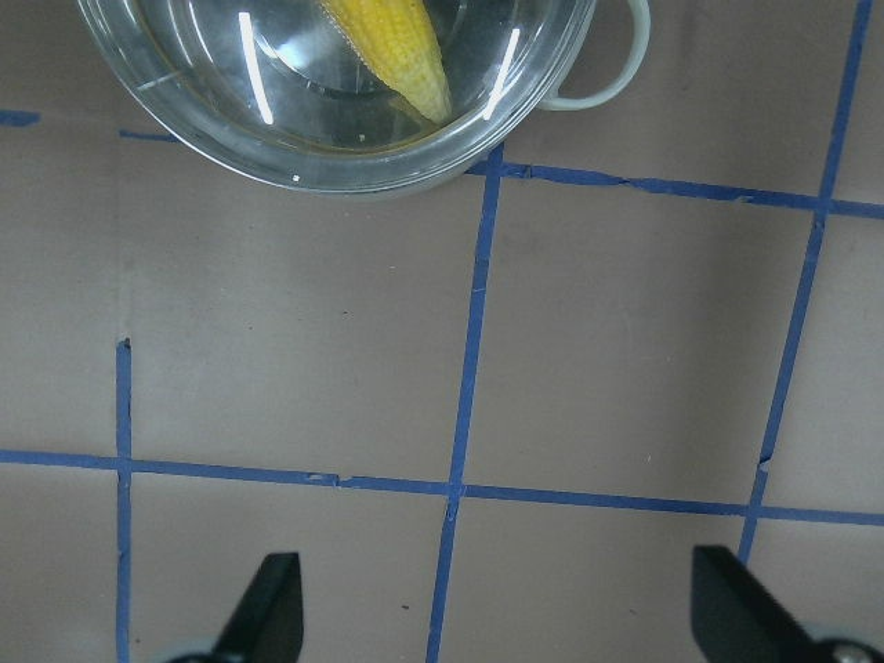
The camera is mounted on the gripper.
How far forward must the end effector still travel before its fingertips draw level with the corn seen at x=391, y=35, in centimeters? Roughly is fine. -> 19 cm.
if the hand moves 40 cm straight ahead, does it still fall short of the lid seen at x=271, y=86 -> No.
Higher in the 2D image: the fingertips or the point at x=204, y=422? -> The point at x=204, y=422.
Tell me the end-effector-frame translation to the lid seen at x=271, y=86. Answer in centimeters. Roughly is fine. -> Left by 12 cm / up by 19 cm / forward by 25 cm.
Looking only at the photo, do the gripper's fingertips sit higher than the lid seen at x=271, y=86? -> No.
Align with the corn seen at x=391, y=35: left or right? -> Left.
